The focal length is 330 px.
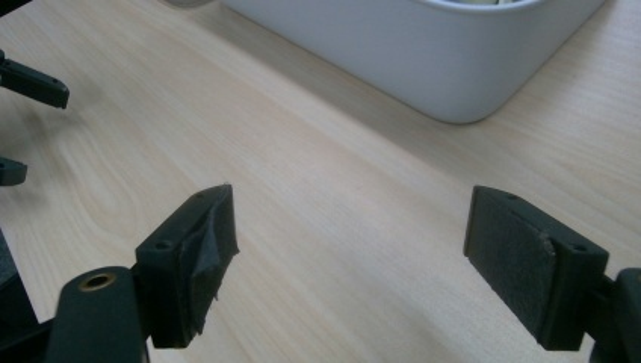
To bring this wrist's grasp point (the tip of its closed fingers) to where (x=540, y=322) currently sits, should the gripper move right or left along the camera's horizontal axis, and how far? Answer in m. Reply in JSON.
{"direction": "right", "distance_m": 0.039}

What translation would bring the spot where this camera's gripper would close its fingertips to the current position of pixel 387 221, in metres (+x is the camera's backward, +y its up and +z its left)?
(-0.063, -0.015, -0.027)

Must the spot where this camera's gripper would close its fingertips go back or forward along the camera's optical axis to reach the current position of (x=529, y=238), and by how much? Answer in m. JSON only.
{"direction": "back", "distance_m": 0.038}

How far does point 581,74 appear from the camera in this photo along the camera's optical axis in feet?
0.67

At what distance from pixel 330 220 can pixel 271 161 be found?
2.29 inches

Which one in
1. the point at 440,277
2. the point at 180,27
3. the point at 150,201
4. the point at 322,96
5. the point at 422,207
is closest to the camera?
the point at 440,277

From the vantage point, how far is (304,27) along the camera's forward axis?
0.771 feet

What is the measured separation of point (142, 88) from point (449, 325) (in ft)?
0.93

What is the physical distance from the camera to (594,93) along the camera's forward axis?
0.20 metres

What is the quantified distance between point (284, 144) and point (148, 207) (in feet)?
0.31

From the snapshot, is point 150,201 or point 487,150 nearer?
point 487,150

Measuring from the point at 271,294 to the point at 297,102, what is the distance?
13.3 centimetres

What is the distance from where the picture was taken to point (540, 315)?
0.234 ft

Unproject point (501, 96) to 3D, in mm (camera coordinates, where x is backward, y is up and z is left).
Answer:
(-182, 48, -101)

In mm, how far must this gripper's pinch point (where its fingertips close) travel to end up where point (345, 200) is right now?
74

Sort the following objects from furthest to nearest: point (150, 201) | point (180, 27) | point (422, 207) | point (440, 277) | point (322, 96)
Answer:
point (180, 27) > point (322, 96) > point (150, 201) > point (422, 207) > point (440, 277)

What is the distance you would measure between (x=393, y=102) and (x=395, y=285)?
0.395 ft

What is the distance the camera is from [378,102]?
0.22 metres

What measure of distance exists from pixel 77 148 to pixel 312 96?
0.606 ft

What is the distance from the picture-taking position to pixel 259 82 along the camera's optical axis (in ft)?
0.83

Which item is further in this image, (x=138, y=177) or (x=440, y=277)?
(x=138, y=177)

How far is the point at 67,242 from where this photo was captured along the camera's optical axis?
0.21 metres

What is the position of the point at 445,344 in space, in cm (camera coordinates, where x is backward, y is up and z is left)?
(-14.1, -7.0, -5.4)

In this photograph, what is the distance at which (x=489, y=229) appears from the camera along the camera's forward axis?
0.09 m

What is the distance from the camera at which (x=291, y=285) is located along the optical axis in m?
0.17

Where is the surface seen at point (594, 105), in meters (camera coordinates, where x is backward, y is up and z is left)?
(-0.190, 0.044, -0.160)

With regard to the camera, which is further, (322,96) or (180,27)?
(180,27)
